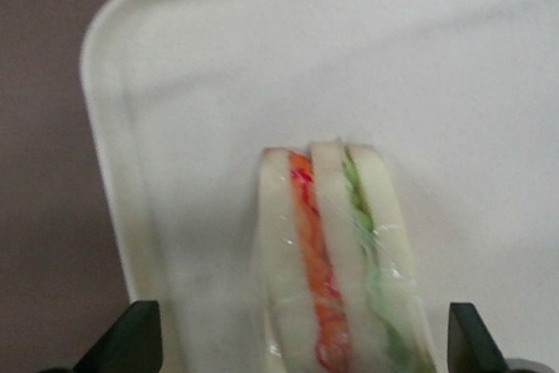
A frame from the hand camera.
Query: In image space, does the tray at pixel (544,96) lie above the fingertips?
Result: Yes.
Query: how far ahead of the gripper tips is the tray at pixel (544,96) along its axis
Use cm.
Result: Approximately 4.5 centimeters.
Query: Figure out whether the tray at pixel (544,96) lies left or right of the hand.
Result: Right.
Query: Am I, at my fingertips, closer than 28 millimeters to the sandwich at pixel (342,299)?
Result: Yes.
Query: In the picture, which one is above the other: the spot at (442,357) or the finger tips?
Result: The finger tips.
